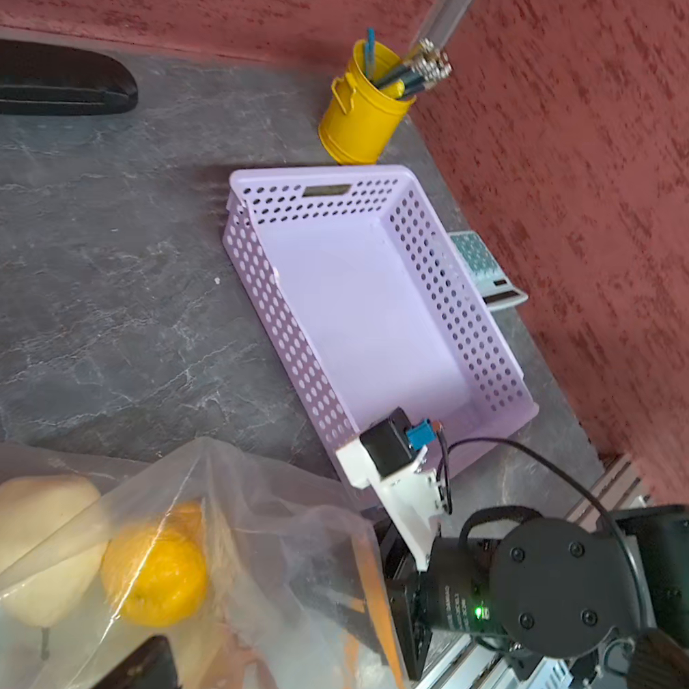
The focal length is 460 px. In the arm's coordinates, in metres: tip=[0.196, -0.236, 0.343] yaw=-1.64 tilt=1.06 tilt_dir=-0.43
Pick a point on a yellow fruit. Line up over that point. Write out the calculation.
Yellow fruit: pixel (156, 566)
Where the gripper would land: (166, 657)
Offset right in the image: about -0.026 m
Offset up in the image: about 0.052 m
Image right, in the arm's axes = (cos(yaw), sin(yaw)) = (cos(-1.64), sin(-1.64)) = (-0.069, -0.998)
Image up, in the arm's axes = (-sin(yaw), cos(yaw)) = (0.998, -0.069)
Move = offset right * image right + offset up * image up = -0.026 * (-0.069, -0.998) + 0.052 * (0.998, -0.069) = (0.054, 0.022) m
Goal = tip + move = (0.196, -0.236) + (0.054, 0.022) = (0.250, -0.214) m
Length of the move = sqrt(0.054^2 + 0.022^2) = 0.058 m
Lined up already (within 0.02 m)? 0.058 >= 0.02, so no
